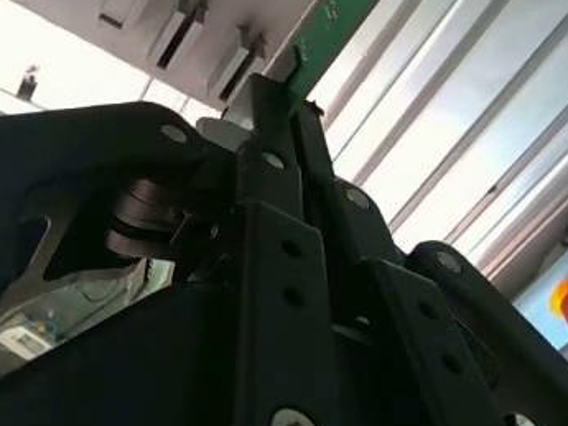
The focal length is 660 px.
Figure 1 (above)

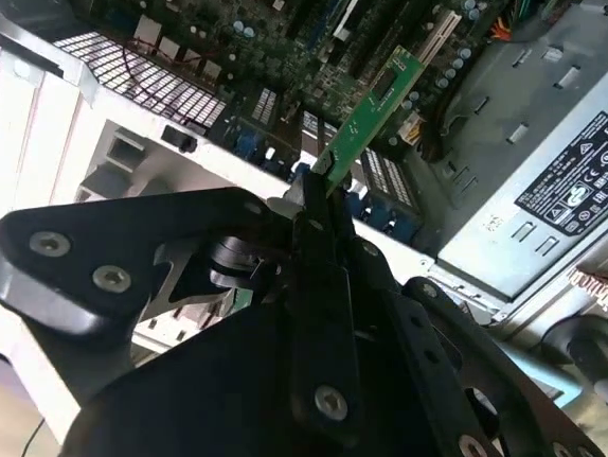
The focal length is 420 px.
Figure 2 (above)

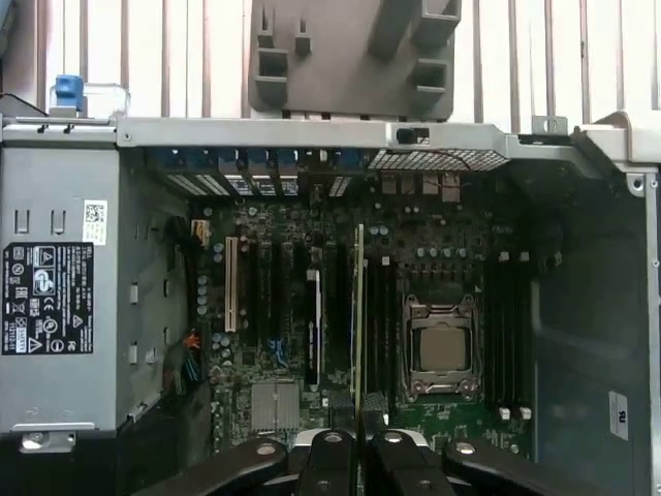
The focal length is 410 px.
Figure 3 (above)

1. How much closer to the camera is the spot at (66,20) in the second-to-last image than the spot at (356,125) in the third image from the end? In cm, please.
10
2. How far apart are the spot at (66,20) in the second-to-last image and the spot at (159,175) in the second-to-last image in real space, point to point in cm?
17
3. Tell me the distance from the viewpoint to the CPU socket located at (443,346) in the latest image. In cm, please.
39
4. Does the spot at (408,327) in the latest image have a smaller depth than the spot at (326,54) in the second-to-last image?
no
